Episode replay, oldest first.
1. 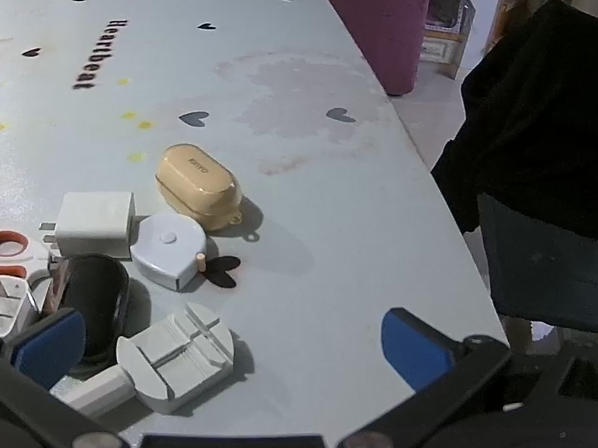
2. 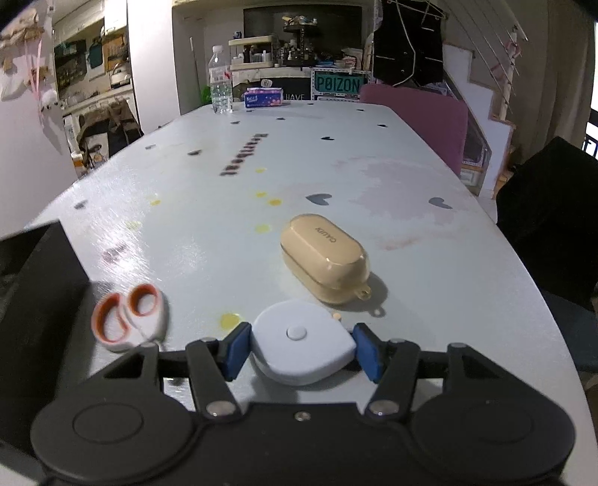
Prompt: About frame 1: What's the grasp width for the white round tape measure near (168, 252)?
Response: 5.1 cm

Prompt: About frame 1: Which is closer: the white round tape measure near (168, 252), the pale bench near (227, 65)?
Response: The white round tape measure

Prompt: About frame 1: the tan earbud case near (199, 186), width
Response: 4.6 cm

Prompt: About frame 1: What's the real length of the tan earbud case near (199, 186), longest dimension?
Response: 7.6 cm

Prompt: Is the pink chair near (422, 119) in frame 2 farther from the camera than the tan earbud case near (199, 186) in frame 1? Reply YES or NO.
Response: YES

